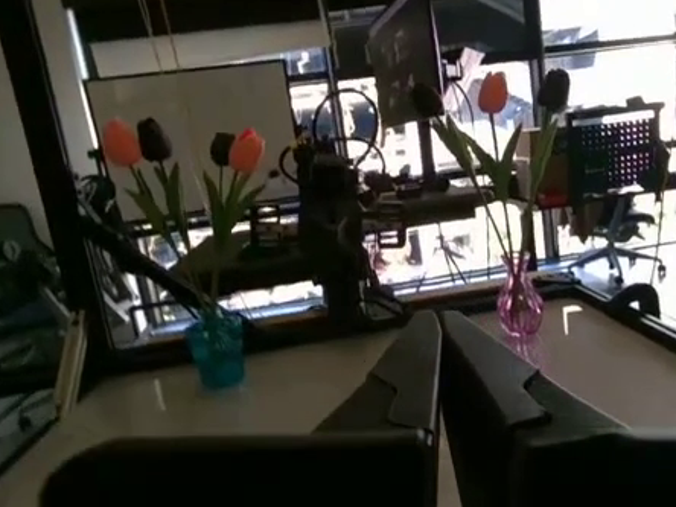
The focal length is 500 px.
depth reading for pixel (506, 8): 348 cm
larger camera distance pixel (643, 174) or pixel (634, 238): pixel (634, 238)
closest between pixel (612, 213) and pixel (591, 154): pixel (591, 154)
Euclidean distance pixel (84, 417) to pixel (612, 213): 340 cm
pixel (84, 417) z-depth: 63 cm
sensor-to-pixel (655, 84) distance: 345 cm
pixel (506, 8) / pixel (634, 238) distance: 192 cm
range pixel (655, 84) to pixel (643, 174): 181 cm
